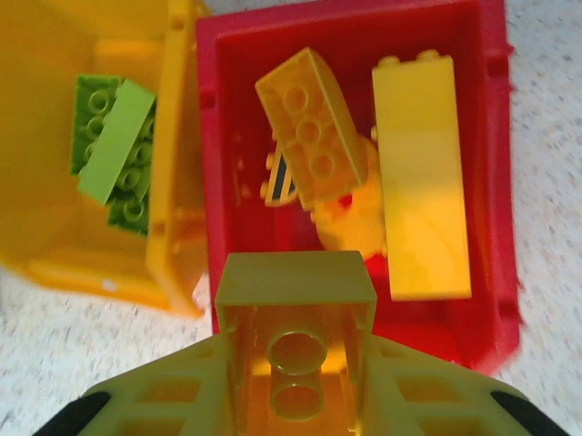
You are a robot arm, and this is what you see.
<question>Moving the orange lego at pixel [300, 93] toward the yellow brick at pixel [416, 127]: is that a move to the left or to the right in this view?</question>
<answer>right</answer>
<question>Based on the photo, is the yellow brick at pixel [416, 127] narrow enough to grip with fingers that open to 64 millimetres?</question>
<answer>Yes.</answer>
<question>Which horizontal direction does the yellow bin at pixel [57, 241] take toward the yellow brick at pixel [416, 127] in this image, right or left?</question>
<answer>right</answer>
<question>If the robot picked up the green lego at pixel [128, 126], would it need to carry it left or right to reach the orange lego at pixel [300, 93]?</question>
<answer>right</answer>
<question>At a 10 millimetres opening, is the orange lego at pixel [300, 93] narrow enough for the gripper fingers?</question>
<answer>No.</answer>
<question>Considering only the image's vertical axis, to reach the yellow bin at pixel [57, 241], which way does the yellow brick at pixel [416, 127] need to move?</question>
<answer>down</answer>
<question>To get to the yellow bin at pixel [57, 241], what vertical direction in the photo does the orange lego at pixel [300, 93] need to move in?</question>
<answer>down</answer>
